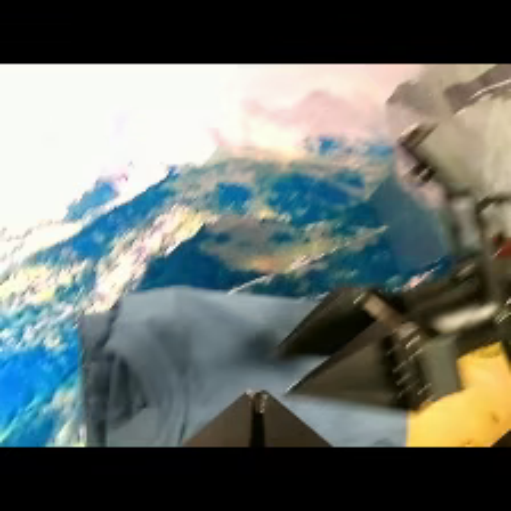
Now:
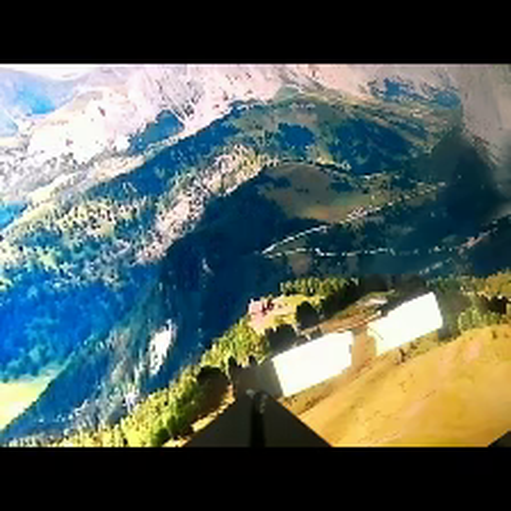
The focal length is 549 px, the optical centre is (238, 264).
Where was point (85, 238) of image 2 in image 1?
[24, 305]
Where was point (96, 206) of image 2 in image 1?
[34, 274]
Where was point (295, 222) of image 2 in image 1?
[238, 274]
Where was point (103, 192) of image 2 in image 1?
[41, 261]
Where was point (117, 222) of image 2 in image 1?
[56, 288]
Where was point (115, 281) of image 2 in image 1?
[57, 345]
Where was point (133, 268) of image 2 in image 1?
[75, 330]
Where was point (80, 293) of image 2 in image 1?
[22, 358]
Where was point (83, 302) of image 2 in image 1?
[25, 367]
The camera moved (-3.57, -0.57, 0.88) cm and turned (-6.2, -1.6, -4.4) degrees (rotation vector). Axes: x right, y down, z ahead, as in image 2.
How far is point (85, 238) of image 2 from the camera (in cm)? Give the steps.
Same point in image 1: (24, 305)
Lens distortion: small
Without the rotation = (24, 305) rotated by (6.2, 1.6, 4.4) degrees = (41, 230)
Parallax in x = 41 - 85 = -44 px
Pixels from centre = 41 - 238 = -197 px
Depth = (focal length * move right - pixels from centre * move ahead) / parallax = (549 * (-3.57) - (-197) * 0.88) / (-44) = (-1959.93 - (-173.36)) / (-44) = -1786.57 / (-44) = 40.6 cm
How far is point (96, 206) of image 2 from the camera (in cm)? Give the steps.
Same point in image 1: (34, 274)
Lens distortion: small
Without the rotation = (34, 274) rotated by (6.2, 1.6, 4.4) degrees = (52, 200)
Parallax in x = 52 - 96 = -44 px
Pixels from centre = 52 - 238 = -186 px
Depth = (focal length * move right - pixels from centre * move ahead) / parallax = (549 * (-3.57) - (-186) * 0.88) / (-44) = (-1959.93 - (-163.68)) / (-44) = -1796.25 / (-44) = 40.8 cm
